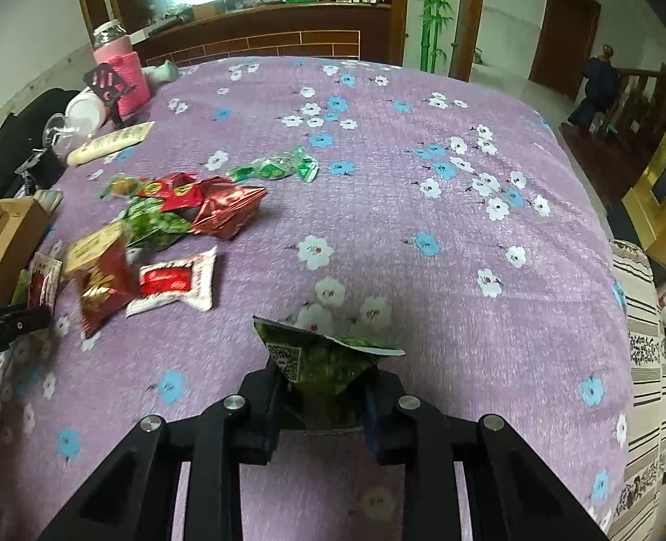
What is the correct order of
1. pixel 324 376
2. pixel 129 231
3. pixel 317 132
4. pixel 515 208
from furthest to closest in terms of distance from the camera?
1. pixel 317 132
2. pixel 515 208
3. pixel 129 231
4. pixel 324 376

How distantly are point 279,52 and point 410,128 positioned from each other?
0.870 meters

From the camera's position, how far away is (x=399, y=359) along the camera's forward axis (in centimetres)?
14.1

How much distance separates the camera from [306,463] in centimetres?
11.2

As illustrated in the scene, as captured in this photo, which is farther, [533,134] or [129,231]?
[533,134]

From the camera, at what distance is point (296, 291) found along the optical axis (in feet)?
0.537

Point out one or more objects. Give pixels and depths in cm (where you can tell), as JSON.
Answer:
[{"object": "dark green snack packet", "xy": [325, 356], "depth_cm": 8.9}, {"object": "pink knitted bottle cover", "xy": [128, 75], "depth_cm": 28.3}, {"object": "striped seat", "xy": [643, 356]}]

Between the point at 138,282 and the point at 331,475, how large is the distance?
0.513 ft

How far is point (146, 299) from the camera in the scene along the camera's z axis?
14.6 centimetres

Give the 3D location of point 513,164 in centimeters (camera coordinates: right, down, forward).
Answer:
(17.8, -10.4, 22.2)

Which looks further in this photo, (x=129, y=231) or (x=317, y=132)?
(x=317, y=132)

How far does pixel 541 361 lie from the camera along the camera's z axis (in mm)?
132

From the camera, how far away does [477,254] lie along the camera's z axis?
0.176 meters

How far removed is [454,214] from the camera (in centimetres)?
19.5

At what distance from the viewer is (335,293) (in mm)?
163

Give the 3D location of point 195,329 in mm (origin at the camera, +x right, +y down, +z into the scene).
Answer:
(-80, 35, 150)

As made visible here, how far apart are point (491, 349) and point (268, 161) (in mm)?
203

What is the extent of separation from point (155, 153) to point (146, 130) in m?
0.077
